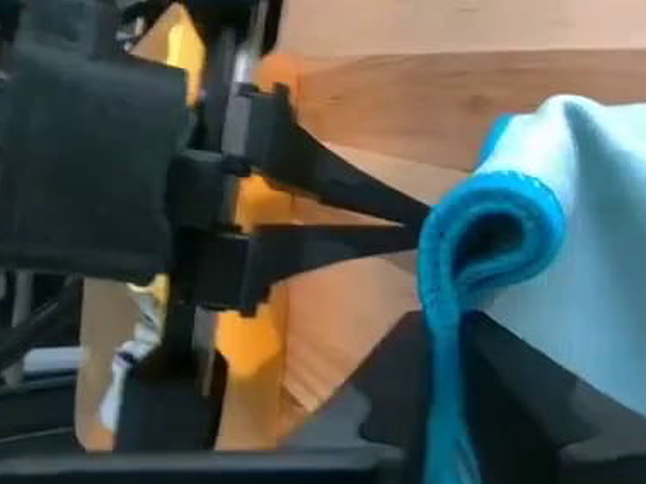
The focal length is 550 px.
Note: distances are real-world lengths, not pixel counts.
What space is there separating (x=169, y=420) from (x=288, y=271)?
0.062m

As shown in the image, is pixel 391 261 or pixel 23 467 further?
pixel 391 261

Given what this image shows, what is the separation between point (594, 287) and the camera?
131mm

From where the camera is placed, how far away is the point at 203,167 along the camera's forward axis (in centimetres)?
16.4

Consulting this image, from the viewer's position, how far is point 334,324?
272 millimetres

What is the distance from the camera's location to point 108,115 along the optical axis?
14.9 cm

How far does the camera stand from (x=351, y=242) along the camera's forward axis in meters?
0.184

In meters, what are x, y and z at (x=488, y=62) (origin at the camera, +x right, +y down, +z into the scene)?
(0.061, -0.067, 0.199)

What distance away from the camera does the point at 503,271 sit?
0.101 meters

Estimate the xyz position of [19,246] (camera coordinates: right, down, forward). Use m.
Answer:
(-0.073, 0.001, 0.144)

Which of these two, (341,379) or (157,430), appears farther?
(341,379)

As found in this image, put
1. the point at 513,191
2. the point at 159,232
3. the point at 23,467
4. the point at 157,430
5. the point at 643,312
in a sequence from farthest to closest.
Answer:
the point at 157,430 > the point at 159,232 > the point at 643,312 > the point at 513,191 > the point at 23,467

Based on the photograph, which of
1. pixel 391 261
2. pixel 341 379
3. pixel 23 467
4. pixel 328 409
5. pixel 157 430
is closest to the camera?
pixel 23 467

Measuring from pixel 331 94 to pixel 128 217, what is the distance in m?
0.168

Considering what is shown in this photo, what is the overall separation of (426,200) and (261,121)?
8.2cm

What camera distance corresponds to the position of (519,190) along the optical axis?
0.094m

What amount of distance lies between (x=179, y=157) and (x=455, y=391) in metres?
0.106

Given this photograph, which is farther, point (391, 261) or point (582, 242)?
point (391, 261)

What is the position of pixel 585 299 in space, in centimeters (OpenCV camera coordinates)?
(6.6, 1.4, 13.1)

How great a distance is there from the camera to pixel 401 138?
0.239 meters

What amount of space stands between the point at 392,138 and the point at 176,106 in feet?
0.379

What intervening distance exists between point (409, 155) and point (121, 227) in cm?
12.6

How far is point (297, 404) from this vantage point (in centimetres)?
29.6
